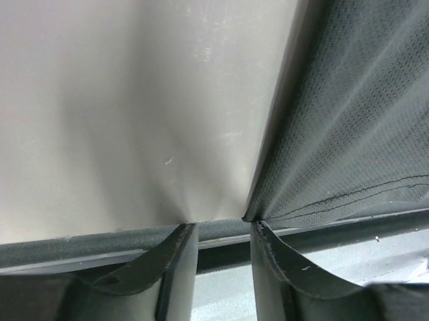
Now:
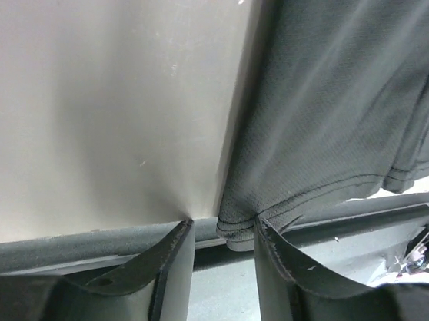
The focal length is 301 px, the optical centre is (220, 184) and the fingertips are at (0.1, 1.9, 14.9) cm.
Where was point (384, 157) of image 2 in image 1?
out of view
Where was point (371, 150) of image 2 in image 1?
out of view
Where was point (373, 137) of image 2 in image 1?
out of view
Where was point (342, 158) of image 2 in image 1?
[396, 157]
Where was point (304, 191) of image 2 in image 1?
[347, 193]
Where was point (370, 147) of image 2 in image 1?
out of view
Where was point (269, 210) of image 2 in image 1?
[302, 209]
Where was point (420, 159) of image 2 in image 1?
out of view
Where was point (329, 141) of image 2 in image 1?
[382, 138]
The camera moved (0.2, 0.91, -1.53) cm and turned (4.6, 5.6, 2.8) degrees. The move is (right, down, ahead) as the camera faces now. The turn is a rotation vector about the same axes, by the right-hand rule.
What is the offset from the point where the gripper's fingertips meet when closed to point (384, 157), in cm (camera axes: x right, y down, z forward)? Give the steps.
Same point in image 1: out of view, so can't triangulate
Depth ≈ 16.6 cm
Right of the camera = (x - centre x) * depth / focal length = (384 - 220) * 16.6 / 301 = 9.0 cm
Down from the camera = (y - centre y) * depth / focal length = (157 - 184) * 16.6 / 301 = -1.5 cm
From the fingertips = (right, down, depth) - fingertips = (9.0, -1.5, 16.6) - (0.1, 1.9, 14.9) = (8.9, -3.4, 1.7) cm
Between the fingers? no
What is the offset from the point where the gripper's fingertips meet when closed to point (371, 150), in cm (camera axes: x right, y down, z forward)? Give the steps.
Same point in image 1: out of view, so can't triangulate
Depth ≈ 16.2 cm
Right of the camera = (x - centre x) * depth / focal length = (371 - 220) * 16.2 / 301 = 8.1 cm
Down from the camera = (y - centre y) * depth / focal length = (150 - 184) * 16.2 / 301 = -1.8 cm
From the fingertips = (right, down, depth) - fingertips = (8.1, -1.8, 16.2) - (0.1, 1.9, 14.9) = (8.0, -3.7, 1.3) cm
Between the fingers? no
